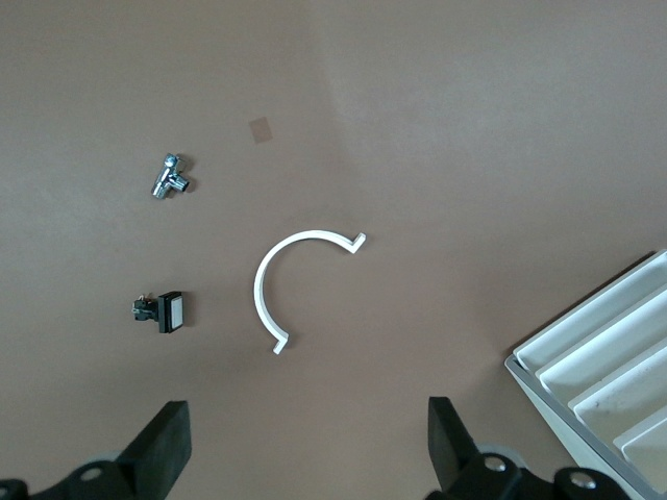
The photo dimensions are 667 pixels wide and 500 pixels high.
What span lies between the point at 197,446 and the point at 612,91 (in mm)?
746

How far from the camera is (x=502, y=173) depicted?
53.2 centimetres

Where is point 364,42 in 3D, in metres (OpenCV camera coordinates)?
(0.035, -0.268, 0.507)

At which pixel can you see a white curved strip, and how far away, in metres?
(273, 253), 0.532 metres

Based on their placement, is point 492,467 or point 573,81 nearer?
point 492,467

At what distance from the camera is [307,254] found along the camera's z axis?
1.785ft

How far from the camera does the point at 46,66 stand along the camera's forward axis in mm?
506

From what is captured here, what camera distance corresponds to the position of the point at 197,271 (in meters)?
0.545

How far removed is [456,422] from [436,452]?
0.018m

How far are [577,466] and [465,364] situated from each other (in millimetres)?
233

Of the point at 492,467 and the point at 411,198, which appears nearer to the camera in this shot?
the point at 492,467

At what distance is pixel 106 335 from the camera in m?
0.557

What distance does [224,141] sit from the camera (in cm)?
52.2

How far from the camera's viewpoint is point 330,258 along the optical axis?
0.545 m

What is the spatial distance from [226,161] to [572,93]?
45.8 centimetres

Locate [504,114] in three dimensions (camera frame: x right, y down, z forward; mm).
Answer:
(218, -183, 521)

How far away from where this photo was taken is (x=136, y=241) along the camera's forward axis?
53.9 cm
